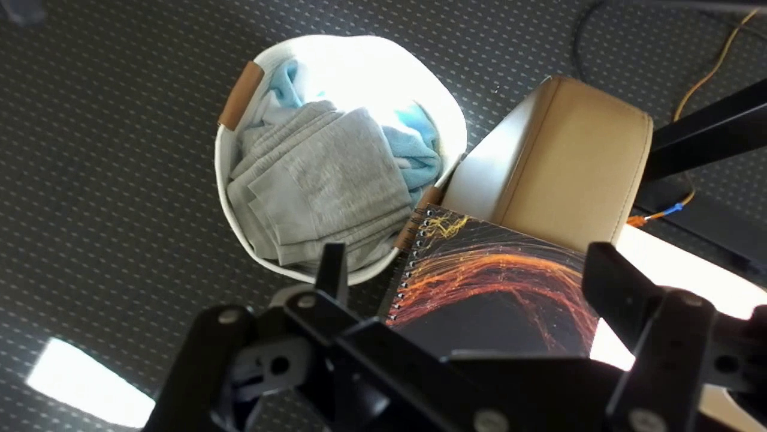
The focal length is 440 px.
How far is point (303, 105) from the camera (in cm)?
75.2
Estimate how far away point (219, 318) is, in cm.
10.5
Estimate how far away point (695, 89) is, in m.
1.147
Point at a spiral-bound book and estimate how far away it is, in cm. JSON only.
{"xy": [486, 296], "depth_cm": 32.9}
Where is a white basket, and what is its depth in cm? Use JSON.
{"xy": [368, 53], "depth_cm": 75.0}
